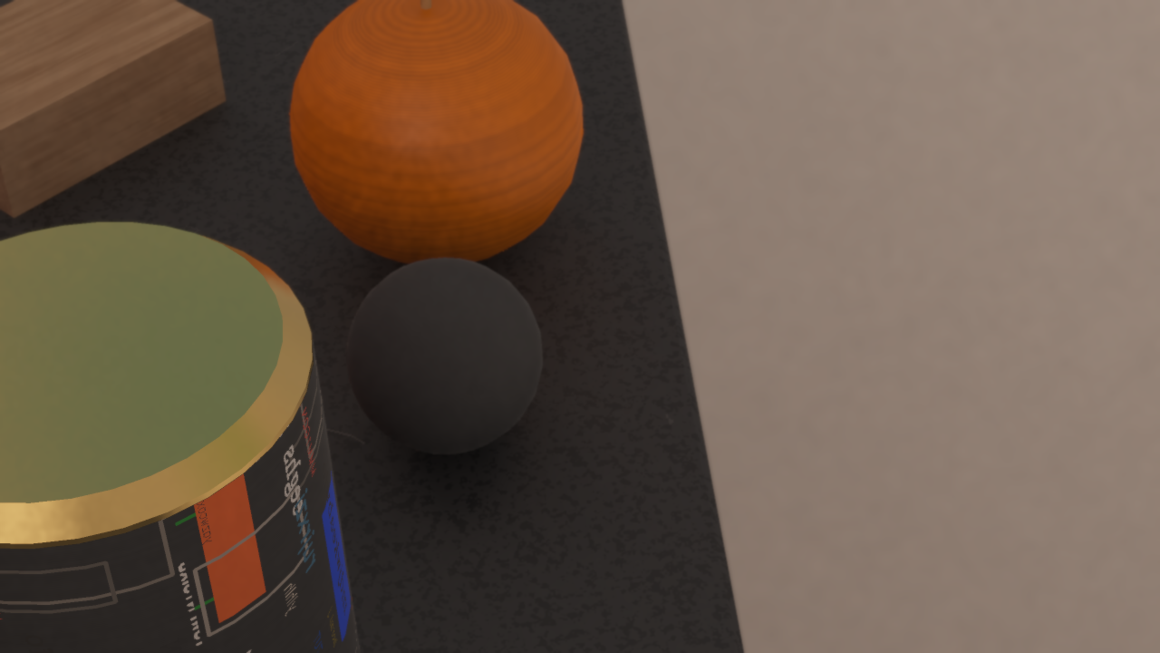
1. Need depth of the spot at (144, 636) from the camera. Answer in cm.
30.1cm
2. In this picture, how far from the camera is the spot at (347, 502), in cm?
44.0cm
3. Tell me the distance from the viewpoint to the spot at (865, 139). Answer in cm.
173.9cm
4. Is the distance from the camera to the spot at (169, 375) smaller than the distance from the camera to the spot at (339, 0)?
yep
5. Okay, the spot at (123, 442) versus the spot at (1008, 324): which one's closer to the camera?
the spot at (123, 442)
